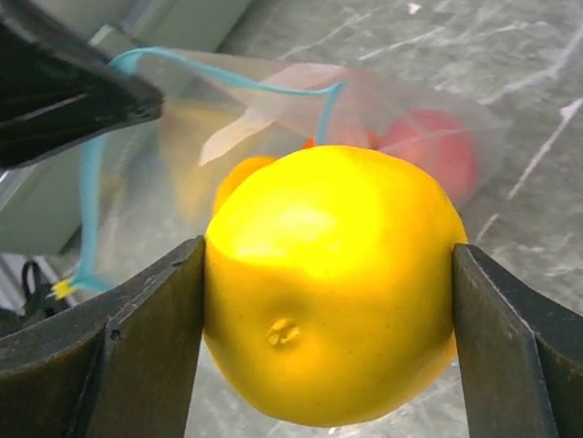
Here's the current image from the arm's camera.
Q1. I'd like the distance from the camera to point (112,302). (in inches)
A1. 4.1 in.

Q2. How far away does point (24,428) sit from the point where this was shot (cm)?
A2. 6.8 cm.

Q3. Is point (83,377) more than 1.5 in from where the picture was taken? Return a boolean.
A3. True

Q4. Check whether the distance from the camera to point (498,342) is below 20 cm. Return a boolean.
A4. True

